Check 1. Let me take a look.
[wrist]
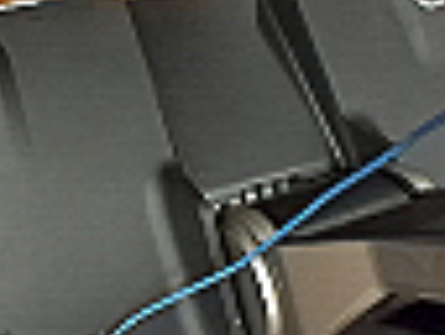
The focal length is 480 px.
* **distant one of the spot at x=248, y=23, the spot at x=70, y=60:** The spot at x=248, y=23
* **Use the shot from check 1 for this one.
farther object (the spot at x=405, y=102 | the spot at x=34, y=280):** The spot at x=405, y=102
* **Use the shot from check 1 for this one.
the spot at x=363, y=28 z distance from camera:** 54.8 cm
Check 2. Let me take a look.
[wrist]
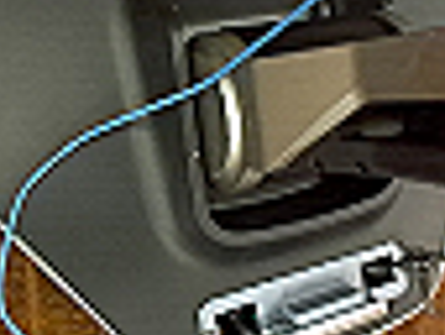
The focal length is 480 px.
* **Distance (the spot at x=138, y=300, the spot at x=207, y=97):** 17.3 cm
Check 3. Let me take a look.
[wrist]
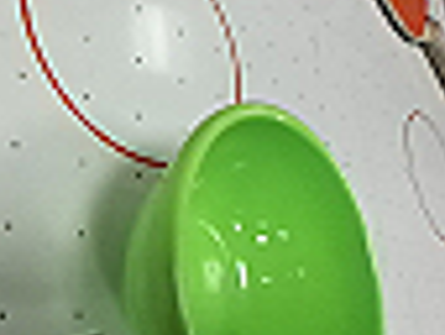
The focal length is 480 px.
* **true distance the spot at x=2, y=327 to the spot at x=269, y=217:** 11.3 cm
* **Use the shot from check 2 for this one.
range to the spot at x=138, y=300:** 37.9 cm
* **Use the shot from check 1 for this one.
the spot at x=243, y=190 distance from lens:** 48.4 cm
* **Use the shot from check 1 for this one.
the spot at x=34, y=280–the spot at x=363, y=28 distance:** 43.3 cm
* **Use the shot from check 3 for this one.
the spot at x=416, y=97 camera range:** 49.2 cm
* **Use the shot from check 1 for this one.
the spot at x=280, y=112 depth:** 52.1 cm
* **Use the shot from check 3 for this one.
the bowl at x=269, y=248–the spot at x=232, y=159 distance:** 4.5 cm
